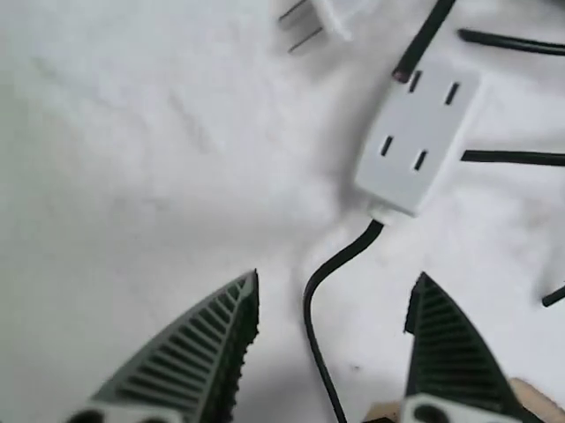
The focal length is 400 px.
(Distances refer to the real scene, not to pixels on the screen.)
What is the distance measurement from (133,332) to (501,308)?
6.48 inches

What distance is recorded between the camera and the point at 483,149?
5.94 inches

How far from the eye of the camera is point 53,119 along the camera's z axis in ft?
0.522

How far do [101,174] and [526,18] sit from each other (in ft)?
0.553

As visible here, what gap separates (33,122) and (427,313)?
0.529 ft

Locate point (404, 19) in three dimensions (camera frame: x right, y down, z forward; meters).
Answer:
(0.042, -0.067, 0.139)

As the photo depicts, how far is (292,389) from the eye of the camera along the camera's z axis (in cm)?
19.0

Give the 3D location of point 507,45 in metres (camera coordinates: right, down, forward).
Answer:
(0.075, -0.056, 0.134)

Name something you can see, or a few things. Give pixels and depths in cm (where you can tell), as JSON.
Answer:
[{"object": "black cord", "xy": [319, 275]}, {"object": "loose two-prong plug", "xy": [327, 18], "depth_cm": 13.9}, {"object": "double-socket outlet block", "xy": [416, 131], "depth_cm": 13.2}]

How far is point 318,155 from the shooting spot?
6.14 inches

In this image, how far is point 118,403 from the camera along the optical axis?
77 mm

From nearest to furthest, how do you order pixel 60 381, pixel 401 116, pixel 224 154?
pixel 401 116 < pixel 224 154 < pixel 60 381

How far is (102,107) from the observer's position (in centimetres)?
15.6

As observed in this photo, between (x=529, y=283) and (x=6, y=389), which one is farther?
(x=6, y=389)

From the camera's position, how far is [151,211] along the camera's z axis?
0.168m

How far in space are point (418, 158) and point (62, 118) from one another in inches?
5.36

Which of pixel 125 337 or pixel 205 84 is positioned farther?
pixel 125 337

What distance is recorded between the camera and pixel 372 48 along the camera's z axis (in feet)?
0.469
